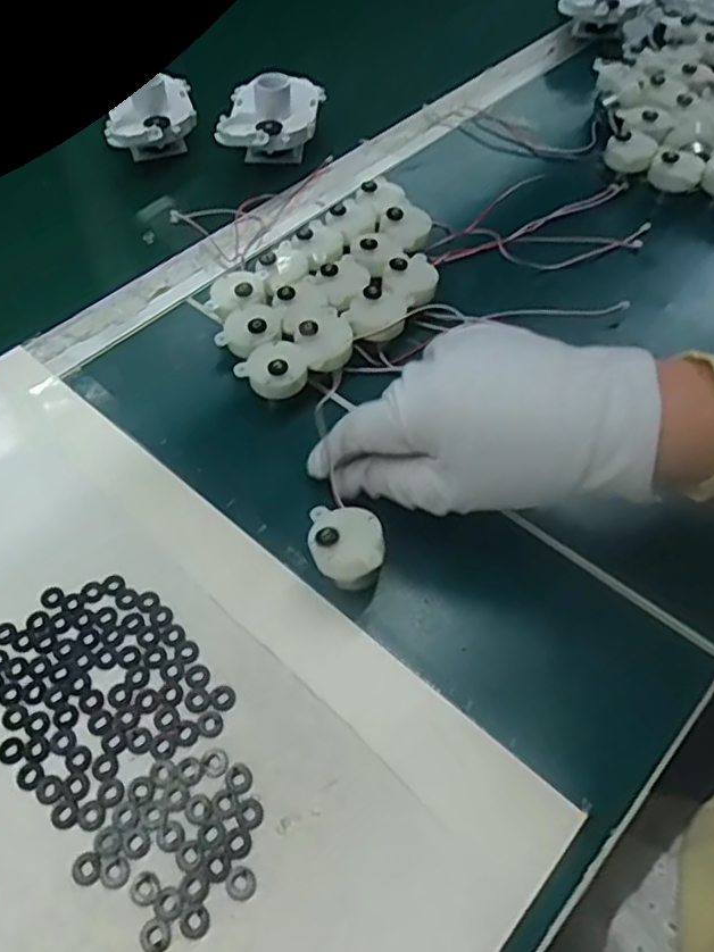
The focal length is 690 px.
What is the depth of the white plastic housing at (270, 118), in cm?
52.6
